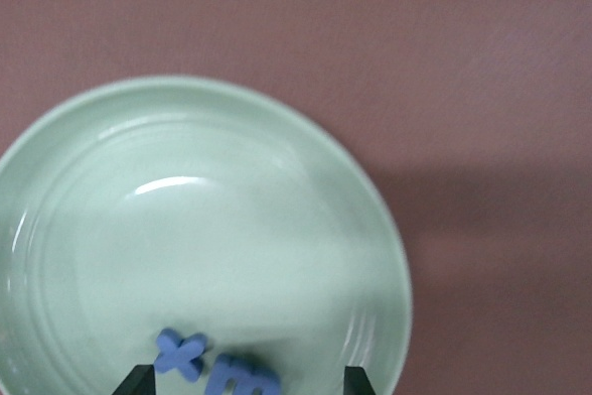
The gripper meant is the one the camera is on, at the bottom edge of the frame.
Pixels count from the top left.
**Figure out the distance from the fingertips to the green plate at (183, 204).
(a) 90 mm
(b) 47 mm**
a

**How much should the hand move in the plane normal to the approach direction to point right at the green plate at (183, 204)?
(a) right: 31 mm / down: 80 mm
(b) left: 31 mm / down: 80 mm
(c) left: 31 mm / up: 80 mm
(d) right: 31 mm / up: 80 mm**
c

